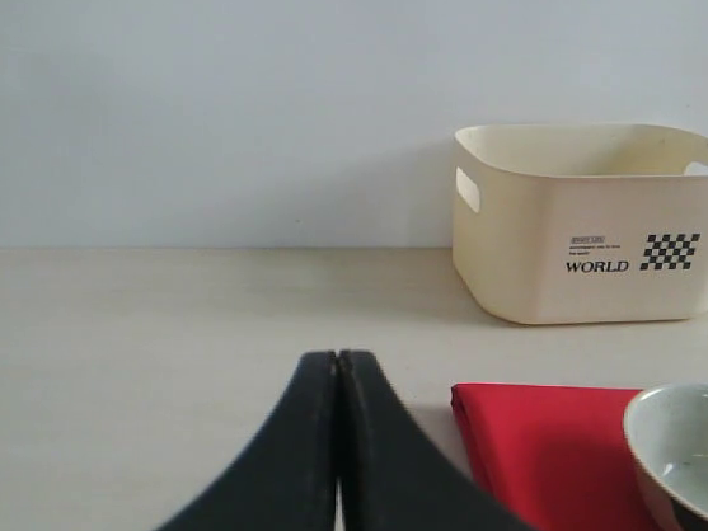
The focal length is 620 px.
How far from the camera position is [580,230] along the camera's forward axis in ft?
1.56

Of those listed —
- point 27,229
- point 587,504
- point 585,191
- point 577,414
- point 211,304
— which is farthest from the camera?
point 27,229

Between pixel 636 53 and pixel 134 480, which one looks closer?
pixel 134 480

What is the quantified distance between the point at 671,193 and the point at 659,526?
0.25 m

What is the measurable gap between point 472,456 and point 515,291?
17.5 centimetres

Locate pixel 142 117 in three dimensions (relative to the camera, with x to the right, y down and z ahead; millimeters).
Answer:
(-203, -143, 592)

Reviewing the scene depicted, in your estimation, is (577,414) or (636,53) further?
(636,53)

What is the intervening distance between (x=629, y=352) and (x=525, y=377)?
95 millimetres

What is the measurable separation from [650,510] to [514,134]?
0.37 meters

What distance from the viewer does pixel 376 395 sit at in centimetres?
9.8

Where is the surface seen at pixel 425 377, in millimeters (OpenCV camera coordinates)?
(51, 81, 460)

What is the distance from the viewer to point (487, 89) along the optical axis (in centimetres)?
59.2

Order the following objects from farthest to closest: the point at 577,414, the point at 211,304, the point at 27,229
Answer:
the point at 27,229
the point at 211,304
the point at 577,414

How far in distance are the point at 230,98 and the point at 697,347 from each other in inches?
17.76

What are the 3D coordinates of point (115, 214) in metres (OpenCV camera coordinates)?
(-0.247, -0.053, 0.639)

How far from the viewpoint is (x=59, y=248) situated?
65.4 cm

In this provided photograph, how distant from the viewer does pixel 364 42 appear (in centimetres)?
56.6

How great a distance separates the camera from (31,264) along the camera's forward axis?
0.62 m

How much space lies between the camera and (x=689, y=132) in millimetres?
575

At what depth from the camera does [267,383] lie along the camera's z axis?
1.481ft

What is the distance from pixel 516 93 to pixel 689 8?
0.16 meters

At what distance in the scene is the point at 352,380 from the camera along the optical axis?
0.336 ft

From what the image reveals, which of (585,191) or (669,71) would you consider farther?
(669,71)
